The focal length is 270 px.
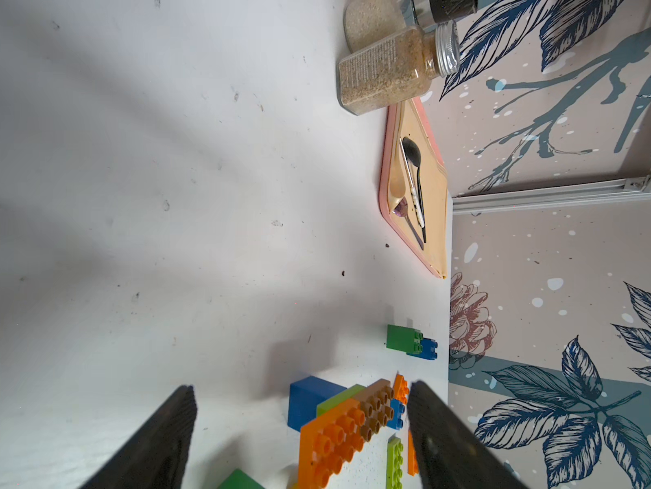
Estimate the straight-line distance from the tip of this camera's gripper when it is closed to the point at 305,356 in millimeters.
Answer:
162

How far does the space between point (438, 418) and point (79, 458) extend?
150 mm

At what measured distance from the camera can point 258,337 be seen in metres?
0.20

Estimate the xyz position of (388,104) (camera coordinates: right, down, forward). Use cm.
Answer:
(6.9, -14.7, 31.3)

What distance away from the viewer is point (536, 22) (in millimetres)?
448

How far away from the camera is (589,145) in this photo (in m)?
0.69

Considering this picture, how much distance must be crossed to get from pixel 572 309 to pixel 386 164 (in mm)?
683

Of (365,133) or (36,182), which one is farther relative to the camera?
(365,133)

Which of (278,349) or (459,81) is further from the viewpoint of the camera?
(459,81)

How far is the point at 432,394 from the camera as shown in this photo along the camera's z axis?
89mm

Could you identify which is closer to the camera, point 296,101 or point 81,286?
point 81,286

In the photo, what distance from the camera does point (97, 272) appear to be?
4.65 inches

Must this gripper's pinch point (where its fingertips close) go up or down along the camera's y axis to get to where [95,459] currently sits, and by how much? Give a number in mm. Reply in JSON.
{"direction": "down", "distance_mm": 44}

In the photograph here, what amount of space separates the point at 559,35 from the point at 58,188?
0.66 meters

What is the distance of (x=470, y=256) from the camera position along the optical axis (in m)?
0.90

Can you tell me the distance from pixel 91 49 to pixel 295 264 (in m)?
0.18

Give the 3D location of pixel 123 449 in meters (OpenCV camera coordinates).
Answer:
(-0.050, 0.047, 0.064)

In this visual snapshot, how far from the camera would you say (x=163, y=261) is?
0.14 metres

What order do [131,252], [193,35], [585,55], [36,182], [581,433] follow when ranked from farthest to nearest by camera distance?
[581,433]
[585,55]
[193,35]
[131,252]
[36,182]

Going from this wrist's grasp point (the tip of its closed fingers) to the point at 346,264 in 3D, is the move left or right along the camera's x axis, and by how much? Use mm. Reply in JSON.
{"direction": "right", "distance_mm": 32}

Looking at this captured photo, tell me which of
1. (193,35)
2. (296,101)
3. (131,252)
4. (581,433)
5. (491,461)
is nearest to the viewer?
(491,461)

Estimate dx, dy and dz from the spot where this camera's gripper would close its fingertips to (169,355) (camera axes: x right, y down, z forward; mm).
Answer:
(-78, 9, 50)

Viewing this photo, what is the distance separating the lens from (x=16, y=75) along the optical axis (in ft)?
0.31

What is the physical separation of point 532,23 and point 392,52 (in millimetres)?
340

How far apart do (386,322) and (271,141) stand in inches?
11.88

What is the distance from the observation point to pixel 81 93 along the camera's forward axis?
0.371 feet

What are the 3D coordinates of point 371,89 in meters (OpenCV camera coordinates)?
(0.046, -0.151, 0.289)
